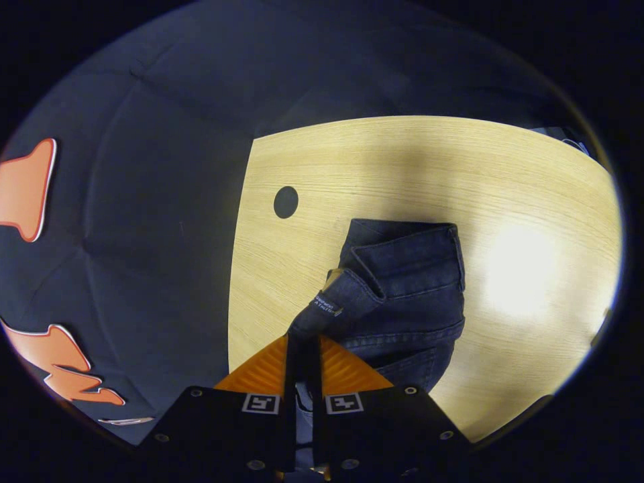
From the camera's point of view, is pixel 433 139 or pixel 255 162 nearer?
pixel 433 139

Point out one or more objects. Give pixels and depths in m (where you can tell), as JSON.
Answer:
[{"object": "jeans", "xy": [411, 288]}, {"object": "worktop", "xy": [404, 168], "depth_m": 0.223}]

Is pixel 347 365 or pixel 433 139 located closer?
pixel 347 365

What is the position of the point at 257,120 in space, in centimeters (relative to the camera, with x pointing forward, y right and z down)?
(39.1, -13.2, -30.6)

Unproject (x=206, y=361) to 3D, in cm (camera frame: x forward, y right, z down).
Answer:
(40.2, -28.1, 34.5)

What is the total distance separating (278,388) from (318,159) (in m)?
0.309

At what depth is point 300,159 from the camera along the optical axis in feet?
1.048

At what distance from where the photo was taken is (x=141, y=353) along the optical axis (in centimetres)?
26.8

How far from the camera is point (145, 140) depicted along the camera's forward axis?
22.5 cm

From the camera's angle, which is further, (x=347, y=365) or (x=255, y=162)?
(x=255, y=162)

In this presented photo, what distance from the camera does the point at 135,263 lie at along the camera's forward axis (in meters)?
0.259

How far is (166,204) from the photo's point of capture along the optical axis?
0.293 metres

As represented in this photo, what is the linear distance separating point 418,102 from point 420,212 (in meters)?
0.564

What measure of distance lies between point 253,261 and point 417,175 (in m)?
0.311

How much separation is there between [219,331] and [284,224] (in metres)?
0.337

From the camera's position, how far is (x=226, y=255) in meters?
0.413

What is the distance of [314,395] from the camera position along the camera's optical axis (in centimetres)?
6.9

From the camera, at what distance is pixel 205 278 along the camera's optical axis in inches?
15.00
